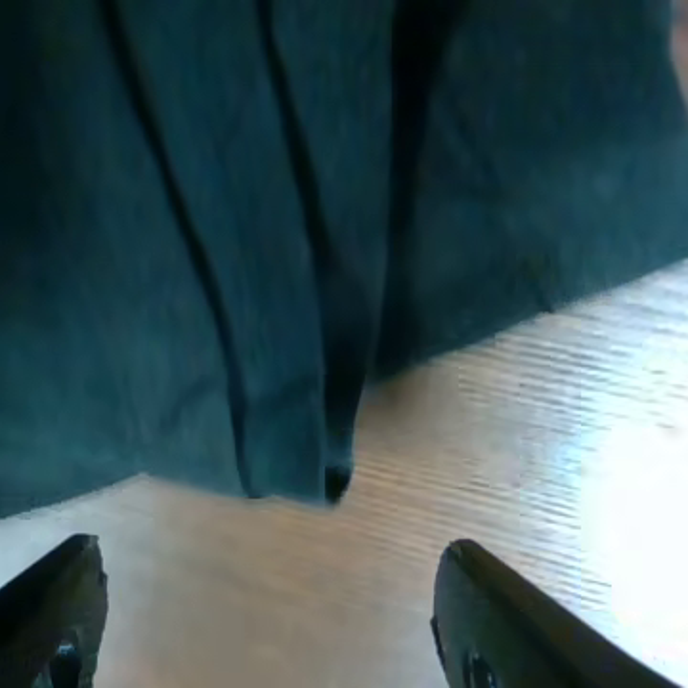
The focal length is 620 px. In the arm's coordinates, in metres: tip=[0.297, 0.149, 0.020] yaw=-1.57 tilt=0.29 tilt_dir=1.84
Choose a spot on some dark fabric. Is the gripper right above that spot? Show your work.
Dark fabric: at (144, 251)
Going straight down, the gripper lands at: (308, 460)
Gap right in the picture ≈ -0.032 m
Gap up in the picture ≈ 0.037 m
Picture right, in the arm's axes = (cos(yaw), sin(yaw)) = (cos(-1.57), sin(-1.57)) = (0.001, -1.000)
Picture up, in the arm's axes = (-sin(yaw), cos(yaw)) = (1.000, 0.001)
Move = gap right × picture right + gap up × picture up = -0.032 × (0.001, -1.000) + 0.037 × (1.000, 0.001) = (0.037, 0.032) m
Goal = tip + move = (0.297, 0.149) + (0.037, 0.032) = (0.334, 0.181) m
Length of the move = √(0.037² + 0.032²) = 0.049 m
Lined up (within 0.02 m)? 0.049 ≥ 0.02, so no
